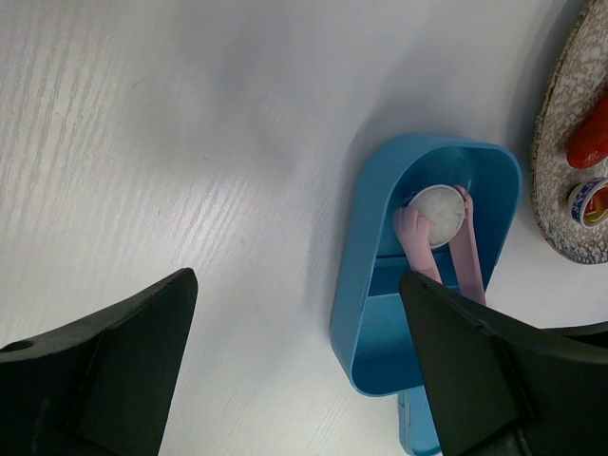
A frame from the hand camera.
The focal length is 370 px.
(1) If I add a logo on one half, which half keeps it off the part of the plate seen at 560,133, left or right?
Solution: left
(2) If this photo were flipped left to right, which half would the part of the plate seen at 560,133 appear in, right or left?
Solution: left
